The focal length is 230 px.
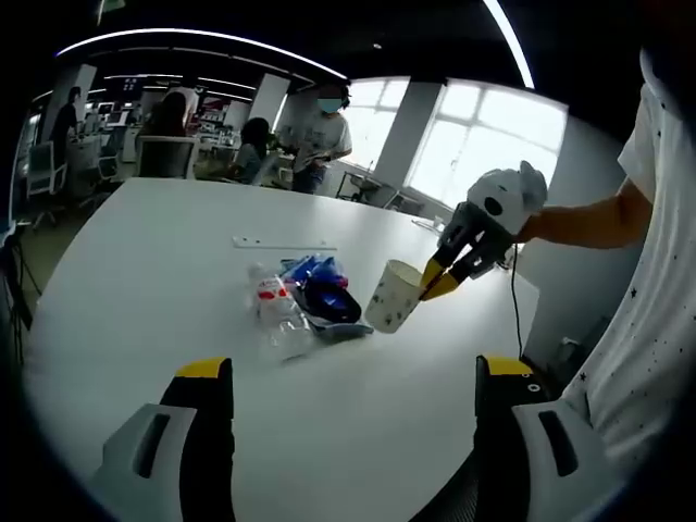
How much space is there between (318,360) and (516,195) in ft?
1.037

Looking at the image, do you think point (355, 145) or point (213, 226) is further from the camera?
point (355, 145)

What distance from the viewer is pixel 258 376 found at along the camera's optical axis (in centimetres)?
23.4

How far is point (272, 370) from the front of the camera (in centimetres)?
25.1

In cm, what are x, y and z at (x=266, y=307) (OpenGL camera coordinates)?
(-11.8, -6.4, -29.1)

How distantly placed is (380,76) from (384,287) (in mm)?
4393

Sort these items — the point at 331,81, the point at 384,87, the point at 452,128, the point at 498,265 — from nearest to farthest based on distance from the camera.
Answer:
the point at 498,265
the point at 452,128
the point at 384,87
the point at 331,81

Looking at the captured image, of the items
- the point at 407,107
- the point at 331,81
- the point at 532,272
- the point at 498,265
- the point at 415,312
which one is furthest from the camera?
the point at 331,81

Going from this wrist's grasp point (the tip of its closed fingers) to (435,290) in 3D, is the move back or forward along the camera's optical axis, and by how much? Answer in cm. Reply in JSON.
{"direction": "forward", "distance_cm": 12.9}

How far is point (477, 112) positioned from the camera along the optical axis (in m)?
2.098

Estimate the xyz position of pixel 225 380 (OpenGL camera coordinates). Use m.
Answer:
(-0.055, -0.052, -0.077)

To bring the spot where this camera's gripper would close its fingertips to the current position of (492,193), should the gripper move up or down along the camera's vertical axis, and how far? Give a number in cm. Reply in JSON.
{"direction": "up", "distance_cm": 11.8}

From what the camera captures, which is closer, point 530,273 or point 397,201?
point 530,273

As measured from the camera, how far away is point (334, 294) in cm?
41.7

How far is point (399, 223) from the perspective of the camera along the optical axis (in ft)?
4.292

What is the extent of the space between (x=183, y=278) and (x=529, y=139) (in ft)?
9.577

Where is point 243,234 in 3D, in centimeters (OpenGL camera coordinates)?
(-28.2, 6.5, -53.3)

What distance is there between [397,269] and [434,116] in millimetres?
3151

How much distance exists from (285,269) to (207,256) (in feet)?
0.556

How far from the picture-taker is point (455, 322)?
516mm

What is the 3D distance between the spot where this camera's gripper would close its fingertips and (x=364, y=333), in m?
0.263

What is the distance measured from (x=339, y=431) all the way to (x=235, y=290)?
10.78 inches

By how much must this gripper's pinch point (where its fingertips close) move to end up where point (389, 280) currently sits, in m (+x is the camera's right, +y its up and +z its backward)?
(0.045, 0.027, -0.145)

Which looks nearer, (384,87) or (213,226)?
(213,226)

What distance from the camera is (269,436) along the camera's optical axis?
0.171m

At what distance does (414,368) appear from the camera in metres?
0.339

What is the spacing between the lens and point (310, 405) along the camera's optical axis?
22.7 cm
